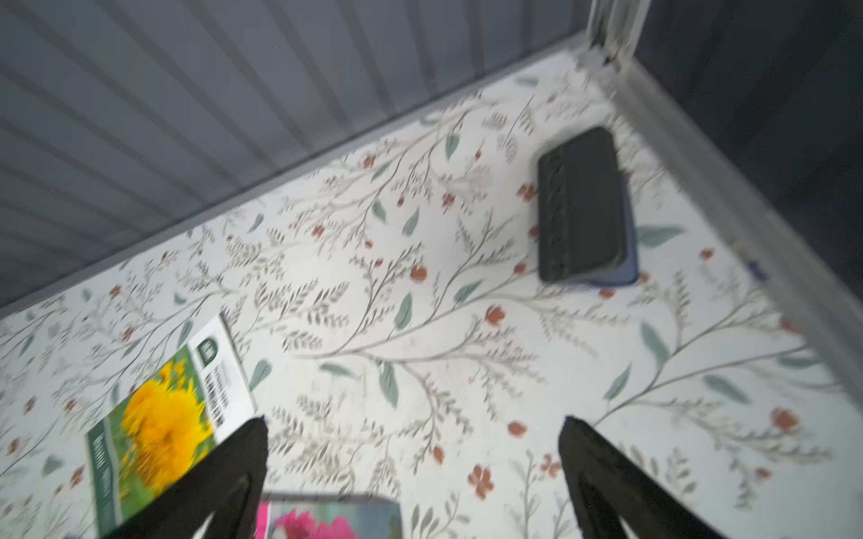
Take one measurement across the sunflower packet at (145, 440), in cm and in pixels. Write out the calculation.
Physical size: about 17.3 cm
Endpoints: (93, 485), (239, 361)
Size in the image = sqrt((239 - 93)^2 + (485 - 361)^2) = 192 px
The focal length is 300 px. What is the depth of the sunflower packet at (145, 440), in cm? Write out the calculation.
Distance = focal length * physical size / size in the image = 300 * 17.3 / 192 = 27.0 cm
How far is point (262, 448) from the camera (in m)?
0.095
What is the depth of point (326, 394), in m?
0.253
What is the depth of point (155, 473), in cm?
27.0
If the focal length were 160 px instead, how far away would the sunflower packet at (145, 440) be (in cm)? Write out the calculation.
Distance = focal length * physical size / size in the image = 160 * 17.3 / 192 = 14.4 cm
